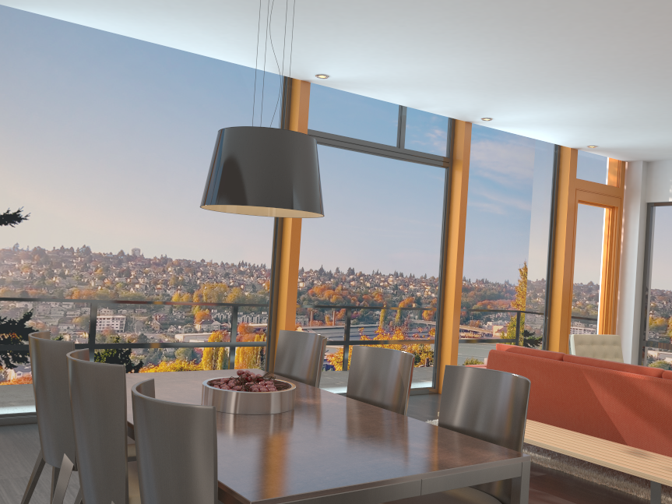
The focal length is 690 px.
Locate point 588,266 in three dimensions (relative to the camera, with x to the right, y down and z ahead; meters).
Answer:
(3.49, 0.20, 9.45)

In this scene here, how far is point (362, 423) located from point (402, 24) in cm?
315

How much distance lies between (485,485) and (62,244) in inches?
161

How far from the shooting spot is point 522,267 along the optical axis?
8.80 meters

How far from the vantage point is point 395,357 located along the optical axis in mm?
3516

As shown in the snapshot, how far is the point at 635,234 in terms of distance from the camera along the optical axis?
9576 millimetres

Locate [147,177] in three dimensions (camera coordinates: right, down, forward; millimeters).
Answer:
(-1623, -644, 6014)

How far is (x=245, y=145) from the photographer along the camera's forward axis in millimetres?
2961

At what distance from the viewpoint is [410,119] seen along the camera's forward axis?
303 inches

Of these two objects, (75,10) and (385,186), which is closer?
(75,10)

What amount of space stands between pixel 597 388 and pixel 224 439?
3.05 metres

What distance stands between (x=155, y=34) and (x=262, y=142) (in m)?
3.15

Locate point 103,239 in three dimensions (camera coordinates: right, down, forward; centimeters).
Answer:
(-193, -10, 581)

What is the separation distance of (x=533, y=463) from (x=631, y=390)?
3.49 feet

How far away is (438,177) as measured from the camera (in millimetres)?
7945

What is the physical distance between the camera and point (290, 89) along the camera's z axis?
22.2ft

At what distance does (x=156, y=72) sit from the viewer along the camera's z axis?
6.05 meters

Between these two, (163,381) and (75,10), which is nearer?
(163,381)

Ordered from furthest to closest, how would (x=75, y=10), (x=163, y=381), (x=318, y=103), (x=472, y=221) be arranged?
(x=472, y=221)
(x=318, y=103)
(x=75, y=10)
(x=163, y=381)

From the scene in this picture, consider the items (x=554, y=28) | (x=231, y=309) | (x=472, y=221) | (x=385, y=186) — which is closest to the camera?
(x=554, y=28)

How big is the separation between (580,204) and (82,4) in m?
6.79

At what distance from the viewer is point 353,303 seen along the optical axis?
7283mm

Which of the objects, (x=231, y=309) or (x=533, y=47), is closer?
(x=533, y=47)
